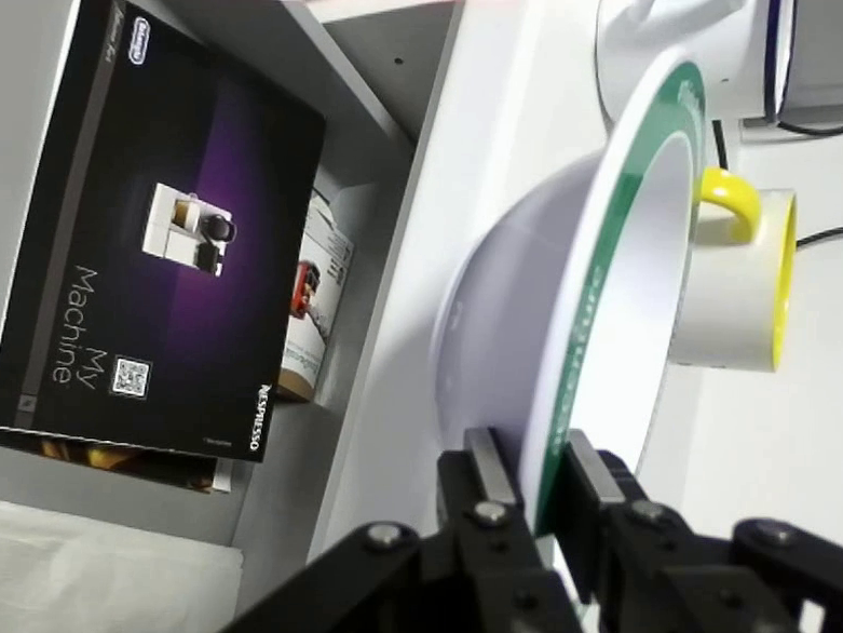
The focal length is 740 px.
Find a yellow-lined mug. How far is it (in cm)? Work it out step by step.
Location: (734, 306)
Endpoints: (723, 367), (756, 190)
Size in the image = √((756 − 723)² + (367 − 190)²) = 180 px
True size ≈ 7.7 cm
Distance from the camera = focal length × true size ÷ size in the image = 740 × 7.7 ÷ 180 = 31.7 cm
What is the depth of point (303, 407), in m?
0.48
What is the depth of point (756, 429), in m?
0.75
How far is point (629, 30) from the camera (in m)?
0.36
